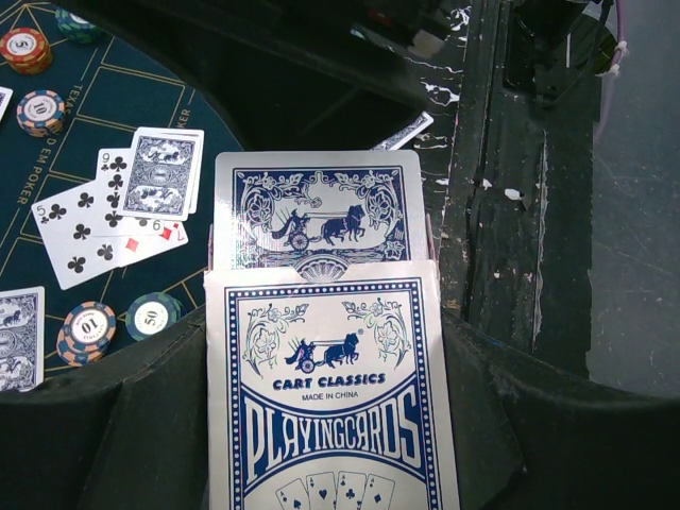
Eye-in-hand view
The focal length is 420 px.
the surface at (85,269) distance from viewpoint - 35.7 cm.
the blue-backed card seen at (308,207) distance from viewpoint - 12.2 cm.
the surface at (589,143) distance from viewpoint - 45.5 cm.
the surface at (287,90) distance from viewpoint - 12.4 cm.
